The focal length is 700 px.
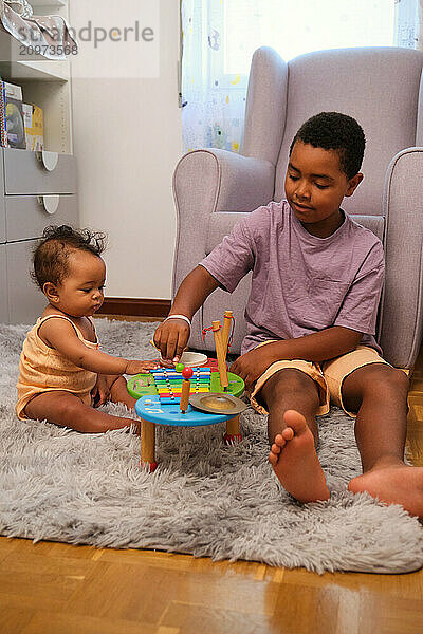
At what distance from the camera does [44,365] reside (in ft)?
4.20

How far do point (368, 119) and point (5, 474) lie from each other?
1.58 m

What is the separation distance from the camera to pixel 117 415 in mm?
1318

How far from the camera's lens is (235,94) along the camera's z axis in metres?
2.45

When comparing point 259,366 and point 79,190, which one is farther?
point 79,190

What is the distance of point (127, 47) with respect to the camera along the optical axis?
101 inches

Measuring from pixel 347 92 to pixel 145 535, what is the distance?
168cm

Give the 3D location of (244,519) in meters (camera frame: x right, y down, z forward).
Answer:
(0.04, 0.26, 0.90)

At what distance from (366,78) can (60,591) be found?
6.02ft

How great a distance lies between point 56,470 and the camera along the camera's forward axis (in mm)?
1037

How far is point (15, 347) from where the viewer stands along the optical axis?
1.88m

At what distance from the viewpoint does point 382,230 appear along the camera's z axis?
1.57 meters

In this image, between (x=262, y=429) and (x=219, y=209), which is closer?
(x=262, y=429)

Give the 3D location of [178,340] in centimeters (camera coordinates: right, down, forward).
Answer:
(-6, 4, 118)

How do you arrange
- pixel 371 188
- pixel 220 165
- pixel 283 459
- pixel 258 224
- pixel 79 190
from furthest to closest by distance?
pixel 79 190 → pixel 371 188 → pixel 220 165 → pixel 258 224 → pixel 283 459

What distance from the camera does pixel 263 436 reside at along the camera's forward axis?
1.20 metres

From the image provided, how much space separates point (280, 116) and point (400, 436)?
1415mm

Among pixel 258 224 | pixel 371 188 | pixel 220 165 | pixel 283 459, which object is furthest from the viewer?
pixel 371 188

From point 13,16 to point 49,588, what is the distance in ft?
6.19

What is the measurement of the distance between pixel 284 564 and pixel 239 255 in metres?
0.69

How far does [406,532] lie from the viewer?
0.85 metres

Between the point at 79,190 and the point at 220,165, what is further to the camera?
the point at 79,190

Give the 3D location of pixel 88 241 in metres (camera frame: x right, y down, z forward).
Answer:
(-0.24, -0.15, 1.36)
